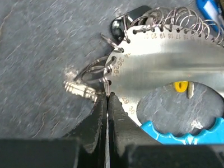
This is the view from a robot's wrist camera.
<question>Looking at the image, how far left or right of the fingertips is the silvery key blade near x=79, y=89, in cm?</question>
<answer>2.1 centimeters left</answer>
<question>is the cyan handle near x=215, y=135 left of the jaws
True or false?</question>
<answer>false</answer>
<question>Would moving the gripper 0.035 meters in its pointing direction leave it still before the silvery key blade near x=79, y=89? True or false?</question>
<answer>false</answer>
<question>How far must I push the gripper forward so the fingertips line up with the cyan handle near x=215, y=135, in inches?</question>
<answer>roughly 0.3 inches</answer>
